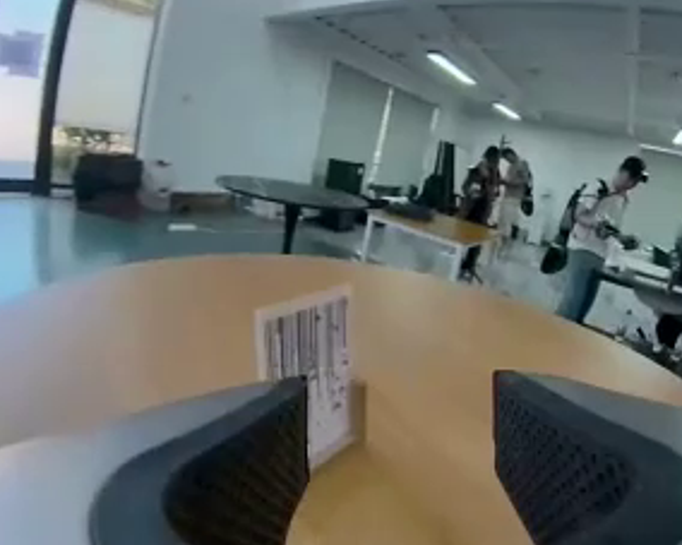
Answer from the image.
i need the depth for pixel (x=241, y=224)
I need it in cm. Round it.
Its depth is about 363cm.
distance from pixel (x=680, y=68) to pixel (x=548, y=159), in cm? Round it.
About 328cm, straight-line.
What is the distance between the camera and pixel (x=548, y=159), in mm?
5360mm or so.
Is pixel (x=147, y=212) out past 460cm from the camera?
No
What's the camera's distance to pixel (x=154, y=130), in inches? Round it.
129in or so.
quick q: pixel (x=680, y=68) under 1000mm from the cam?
No
